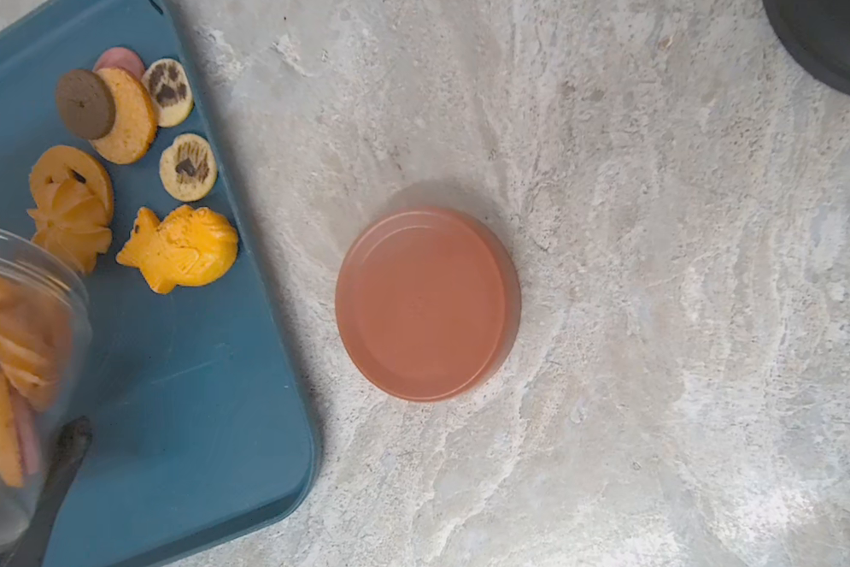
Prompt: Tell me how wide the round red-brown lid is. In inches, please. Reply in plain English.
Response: Around 3.4 inches across.

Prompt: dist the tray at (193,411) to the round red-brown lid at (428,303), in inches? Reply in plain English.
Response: My estimate is 5.7 inches.

